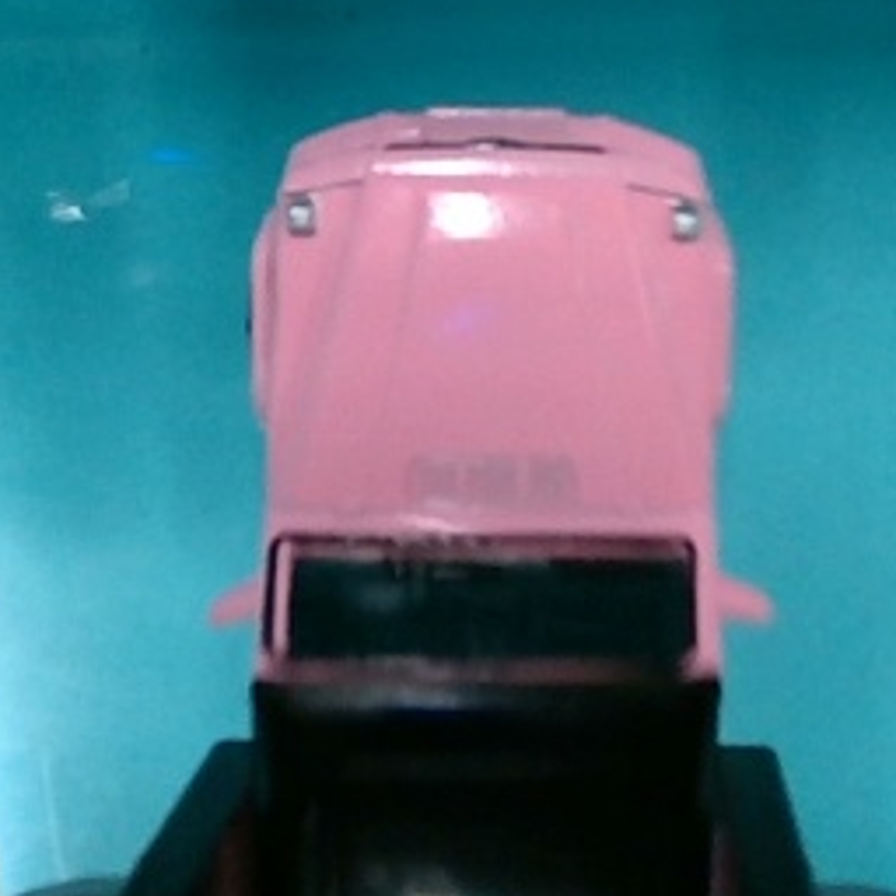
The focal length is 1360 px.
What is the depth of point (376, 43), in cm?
18.7
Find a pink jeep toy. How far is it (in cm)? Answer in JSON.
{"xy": [488, 285], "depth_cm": 13.4}
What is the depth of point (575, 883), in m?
0.127
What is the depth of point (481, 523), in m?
0.131
